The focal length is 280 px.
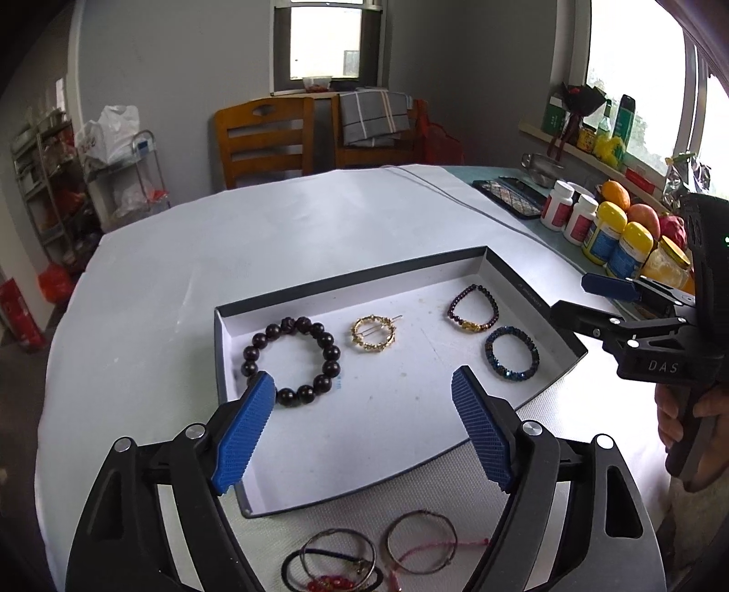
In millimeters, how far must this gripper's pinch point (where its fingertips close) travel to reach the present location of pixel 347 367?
98

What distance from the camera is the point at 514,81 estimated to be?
0.725 metres

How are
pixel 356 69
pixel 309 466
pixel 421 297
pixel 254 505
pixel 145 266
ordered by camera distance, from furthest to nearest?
pixel 356 69, pixel 145 266, pixel 421 297, pixel 309 466, pixel 254 505

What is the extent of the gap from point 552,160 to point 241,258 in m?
0.813

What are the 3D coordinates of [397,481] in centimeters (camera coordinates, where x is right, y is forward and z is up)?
(2.3, 16.3, -12.4)

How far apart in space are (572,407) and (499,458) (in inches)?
8.27

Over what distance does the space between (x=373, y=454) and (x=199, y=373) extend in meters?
0.164

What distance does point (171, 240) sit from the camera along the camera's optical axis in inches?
14.27

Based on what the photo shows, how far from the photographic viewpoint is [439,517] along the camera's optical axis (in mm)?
142

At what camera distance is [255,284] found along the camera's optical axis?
0.973 feet

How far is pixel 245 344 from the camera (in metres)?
0.236

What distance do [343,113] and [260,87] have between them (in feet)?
1.299

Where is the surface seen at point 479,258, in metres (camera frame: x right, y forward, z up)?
(0.133, 0.306, 0.049)

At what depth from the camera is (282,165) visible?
3.395 ft

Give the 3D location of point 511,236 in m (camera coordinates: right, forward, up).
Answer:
(0.237, 0.401, 0.105)

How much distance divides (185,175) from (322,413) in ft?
4.061

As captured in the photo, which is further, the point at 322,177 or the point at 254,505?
the point at 322,177

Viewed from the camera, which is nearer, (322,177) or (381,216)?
(381,216)

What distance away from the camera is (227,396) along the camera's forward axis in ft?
0.569

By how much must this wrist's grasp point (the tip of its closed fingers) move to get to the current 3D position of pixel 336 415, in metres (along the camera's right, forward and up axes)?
(-0.021, 0.065, -0.050)

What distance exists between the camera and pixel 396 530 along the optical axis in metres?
0.137

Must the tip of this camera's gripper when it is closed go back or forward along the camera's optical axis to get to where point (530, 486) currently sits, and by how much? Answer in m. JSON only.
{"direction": "back", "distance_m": 0.082}

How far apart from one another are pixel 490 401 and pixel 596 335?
10.5cm

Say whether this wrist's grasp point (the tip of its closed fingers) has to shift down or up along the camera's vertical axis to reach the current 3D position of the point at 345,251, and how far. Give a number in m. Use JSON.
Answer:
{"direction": "up", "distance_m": 0.097}

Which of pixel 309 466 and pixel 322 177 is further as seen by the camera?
pixel 322 177

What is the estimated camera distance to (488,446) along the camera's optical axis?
0.076 m

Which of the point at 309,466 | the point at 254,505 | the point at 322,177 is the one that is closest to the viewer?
the point at 254,505
